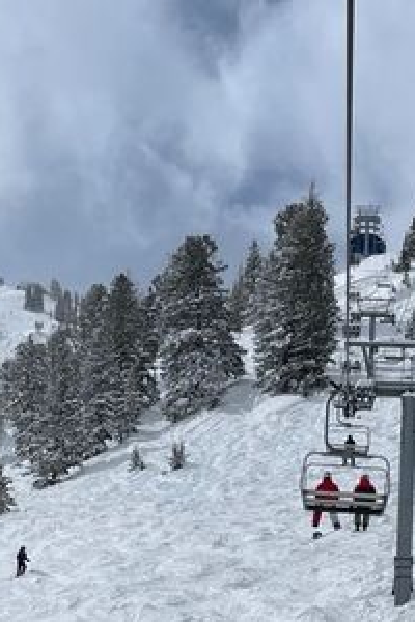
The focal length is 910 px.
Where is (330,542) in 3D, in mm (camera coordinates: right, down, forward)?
(4139, 7813, 29924)

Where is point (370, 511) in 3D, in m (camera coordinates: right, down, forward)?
(3.79, 4.67, 20.68)

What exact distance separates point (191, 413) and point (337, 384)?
129ft

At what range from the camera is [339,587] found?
24.4m

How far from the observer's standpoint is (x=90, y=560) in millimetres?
32297

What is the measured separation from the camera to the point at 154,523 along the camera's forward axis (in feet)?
122

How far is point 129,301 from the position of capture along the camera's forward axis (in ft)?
228

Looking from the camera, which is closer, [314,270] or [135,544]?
[135,544]

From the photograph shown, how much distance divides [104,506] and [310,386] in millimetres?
19309

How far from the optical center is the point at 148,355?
69.9 metres

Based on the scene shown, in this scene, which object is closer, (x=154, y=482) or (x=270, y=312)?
(x=154, y=482)

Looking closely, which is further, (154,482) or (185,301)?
(185,301)

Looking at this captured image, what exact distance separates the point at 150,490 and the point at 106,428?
56.5 ft

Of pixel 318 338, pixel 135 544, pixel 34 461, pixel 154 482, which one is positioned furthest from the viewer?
pixel 34 461

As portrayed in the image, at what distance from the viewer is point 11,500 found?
51358mm

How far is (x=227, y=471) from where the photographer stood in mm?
45880

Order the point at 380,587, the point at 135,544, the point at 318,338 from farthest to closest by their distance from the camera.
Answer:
1. the point at 318,338
2. the point at 135,544
3. the point at 380,587

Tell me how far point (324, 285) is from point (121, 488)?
22638 mm

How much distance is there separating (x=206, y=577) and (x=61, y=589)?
4.77 metres

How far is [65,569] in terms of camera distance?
31.7 m

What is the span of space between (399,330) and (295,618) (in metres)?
54.3

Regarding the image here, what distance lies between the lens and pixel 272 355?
5910cm

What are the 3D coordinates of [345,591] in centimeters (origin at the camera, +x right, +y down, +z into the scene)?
(373, 766, 2392)
